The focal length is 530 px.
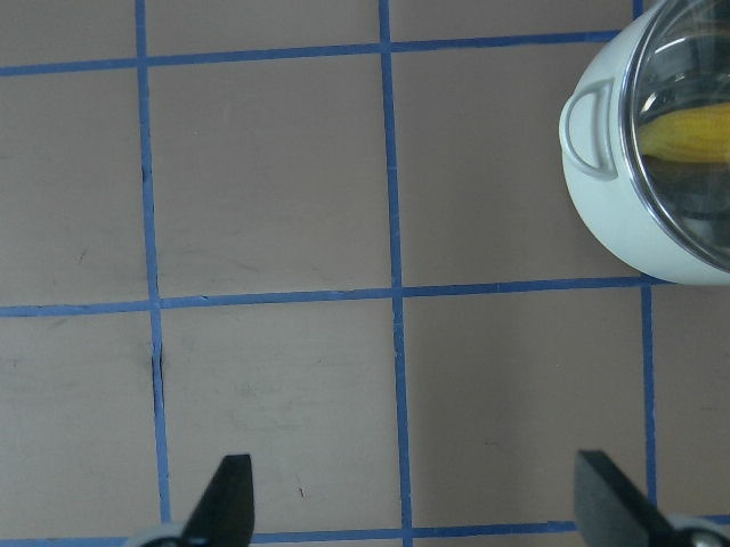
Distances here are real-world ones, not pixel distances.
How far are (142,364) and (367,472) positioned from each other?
24.8cm

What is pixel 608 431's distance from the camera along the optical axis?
0.514 meters

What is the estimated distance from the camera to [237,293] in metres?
0.520

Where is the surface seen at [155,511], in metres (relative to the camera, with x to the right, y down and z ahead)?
(-0.215, 0.240, 0.528)

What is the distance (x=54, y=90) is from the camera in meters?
0.520

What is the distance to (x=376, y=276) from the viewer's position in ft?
1.693

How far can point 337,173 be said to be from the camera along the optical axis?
515mm

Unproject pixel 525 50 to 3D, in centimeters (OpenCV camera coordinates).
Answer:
(14.9, -21.4, 50.7)

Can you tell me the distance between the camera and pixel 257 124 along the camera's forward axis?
1.692 feet

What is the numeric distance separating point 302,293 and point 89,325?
0.707ft

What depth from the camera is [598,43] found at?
506 millimetres

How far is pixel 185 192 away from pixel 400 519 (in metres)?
0.387

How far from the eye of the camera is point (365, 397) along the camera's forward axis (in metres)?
0.519

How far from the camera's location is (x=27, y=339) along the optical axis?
1.727ft

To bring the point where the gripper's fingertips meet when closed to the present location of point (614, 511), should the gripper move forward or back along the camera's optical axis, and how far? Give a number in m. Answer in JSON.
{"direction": "back", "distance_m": 0.039}

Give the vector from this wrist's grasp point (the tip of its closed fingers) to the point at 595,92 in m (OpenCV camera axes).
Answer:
(0.157, -0.193, 0.233)

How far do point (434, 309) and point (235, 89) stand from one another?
29.0cm

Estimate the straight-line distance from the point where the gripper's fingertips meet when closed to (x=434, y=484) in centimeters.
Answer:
39.3

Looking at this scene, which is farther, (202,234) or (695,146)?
(202,234)

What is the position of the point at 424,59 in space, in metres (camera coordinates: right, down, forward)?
(0.053, -0.206, 0.510)

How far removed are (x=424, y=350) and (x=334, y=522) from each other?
0.194 m

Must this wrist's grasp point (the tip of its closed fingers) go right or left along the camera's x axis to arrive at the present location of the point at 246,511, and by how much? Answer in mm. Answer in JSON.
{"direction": "left", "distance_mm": 45}

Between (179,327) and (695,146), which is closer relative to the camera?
(695,146)

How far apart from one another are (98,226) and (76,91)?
5.29 inches

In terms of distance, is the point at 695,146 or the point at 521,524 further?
the point at 521,524
